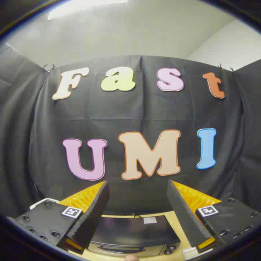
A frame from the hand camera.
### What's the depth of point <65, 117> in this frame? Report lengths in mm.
708

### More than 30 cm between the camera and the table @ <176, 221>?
Yes.

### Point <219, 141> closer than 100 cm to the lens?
Yes.

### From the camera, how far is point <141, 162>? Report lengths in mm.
650

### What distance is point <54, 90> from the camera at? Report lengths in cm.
75.3

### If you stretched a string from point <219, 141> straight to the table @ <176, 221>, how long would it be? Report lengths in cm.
71.1

